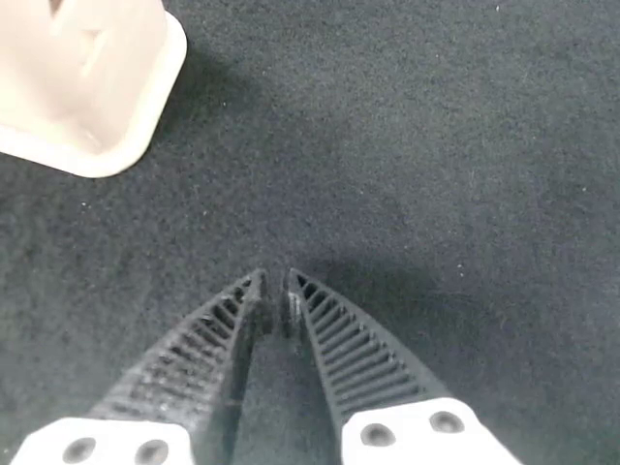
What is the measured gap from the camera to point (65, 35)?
0.329 ft

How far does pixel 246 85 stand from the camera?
0.15m

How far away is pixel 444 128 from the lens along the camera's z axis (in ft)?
0.50

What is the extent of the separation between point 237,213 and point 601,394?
0.406 feet

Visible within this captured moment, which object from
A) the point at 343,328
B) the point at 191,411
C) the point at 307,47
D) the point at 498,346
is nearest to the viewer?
the point at 191,411

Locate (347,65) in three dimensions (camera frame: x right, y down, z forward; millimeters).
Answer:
(15, -57, 158)

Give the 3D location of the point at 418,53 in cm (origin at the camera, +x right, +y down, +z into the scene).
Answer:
(4.1, -6.2, 16.0)

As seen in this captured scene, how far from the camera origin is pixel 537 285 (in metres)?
0.14

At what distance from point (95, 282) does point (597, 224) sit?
16.2 cm

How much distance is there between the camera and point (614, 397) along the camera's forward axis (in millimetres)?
131

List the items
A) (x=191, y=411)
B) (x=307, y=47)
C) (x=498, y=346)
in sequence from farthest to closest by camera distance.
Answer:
(x=307, y=47) → (x=498, y=346) → (x=191, y=411)

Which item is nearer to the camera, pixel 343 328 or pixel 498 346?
pixel 343 328

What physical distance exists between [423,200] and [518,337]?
0.05 m

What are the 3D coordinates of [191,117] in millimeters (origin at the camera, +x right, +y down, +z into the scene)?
(-39, -37, 151)

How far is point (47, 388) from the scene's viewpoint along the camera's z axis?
0.424 feet

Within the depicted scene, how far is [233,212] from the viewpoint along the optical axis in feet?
0.47

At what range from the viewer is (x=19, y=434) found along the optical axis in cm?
12.6

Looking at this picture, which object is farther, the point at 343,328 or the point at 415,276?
the point at 415,276

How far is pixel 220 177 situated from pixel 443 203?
7.4 cm

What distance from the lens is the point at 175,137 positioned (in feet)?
0.49

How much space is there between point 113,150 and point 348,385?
0.337 feet

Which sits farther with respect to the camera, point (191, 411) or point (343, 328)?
point (343, 328)

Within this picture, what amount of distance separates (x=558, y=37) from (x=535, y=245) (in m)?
0.08
